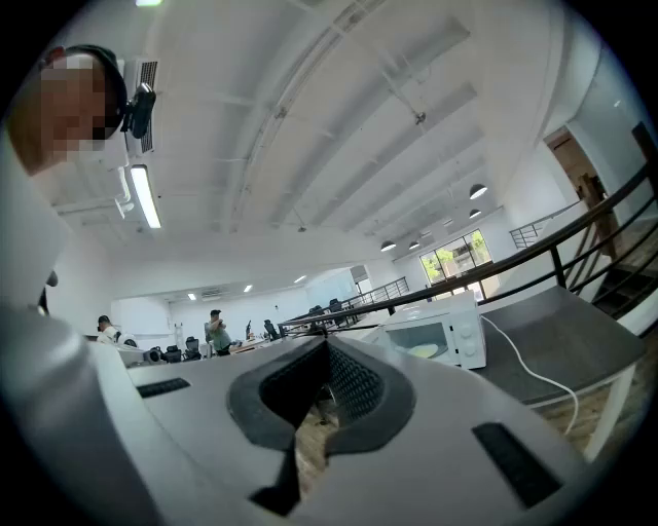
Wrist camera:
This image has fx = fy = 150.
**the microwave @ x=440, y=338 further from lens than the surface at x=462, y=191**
Nope

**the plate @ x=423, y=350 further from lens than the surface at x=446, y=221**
Nope

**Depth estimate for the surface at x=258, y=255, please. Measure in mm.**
About 4016 millimetres from the camera.

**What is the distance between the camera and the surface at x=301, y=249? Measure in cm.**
Somewhere near 478.4 centimetres.

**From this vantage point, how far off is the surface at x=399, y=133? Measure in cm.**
Approximately 260.0 centimetres.

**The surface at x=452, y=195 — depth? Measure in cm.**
486.0 centimetres.

